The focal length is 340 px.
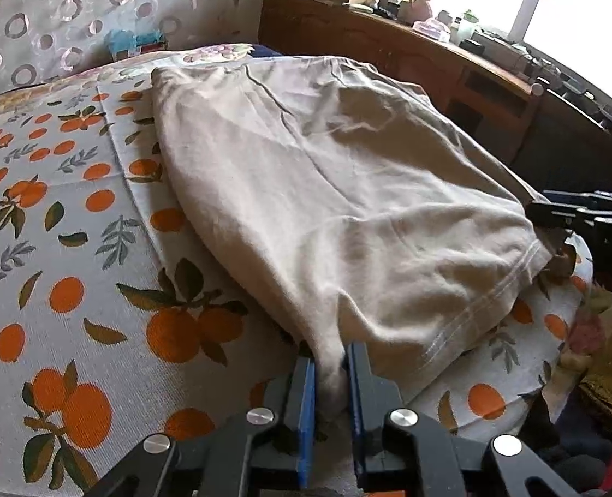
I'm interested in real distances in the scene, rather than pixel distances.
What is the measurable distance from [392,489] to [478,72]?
1375mm

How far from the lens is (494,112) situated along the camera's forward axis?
1.06 m

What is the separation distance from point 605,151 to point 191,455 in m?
0.80

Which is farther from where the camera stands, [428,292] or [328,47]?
[328,47]

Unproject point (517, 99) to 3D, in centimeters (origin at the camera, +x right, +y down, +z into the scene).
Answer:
(75.1, -56.4, 96.3)

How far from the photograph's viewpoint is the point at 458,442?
6.5 centimetres

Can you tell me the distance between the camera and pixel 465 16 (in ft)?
3.93

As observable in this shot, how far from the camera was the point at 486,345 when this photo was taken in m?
0.15

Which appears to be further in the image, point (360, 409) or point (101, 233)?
point (101, 233)

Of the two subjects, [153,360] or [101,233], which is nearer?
[153,360]

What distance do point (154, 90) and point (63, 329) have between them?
0.24m

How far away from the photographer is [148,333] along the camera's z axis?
12.7 cm

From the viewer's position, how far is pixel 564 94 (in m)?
0.92

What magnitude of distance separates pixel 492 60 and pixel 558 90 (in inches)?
14.87

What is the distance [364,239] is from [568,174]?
695 millimetres

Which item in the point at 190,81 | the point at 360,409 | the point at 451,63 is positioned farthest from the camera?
the point at 451,63

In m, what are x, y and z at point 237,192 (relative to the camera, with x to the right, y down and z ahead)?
(-0.036, -0.030, 0.176)

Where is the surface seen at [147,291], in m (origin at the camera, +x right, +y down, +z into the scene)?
(-0.072, 0.018, 0.140)

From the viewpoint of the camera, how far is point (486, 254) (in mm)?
160

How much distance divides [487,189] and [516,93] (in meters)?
1.10

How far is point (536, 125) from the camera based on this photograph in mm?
585

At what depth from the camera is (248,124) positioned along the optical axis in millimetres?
240

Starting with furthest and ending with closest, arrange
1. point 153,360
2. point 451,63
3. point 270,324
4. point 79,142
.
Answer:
point 451,63 → point 79,142 → point 270,324 → point 153,360
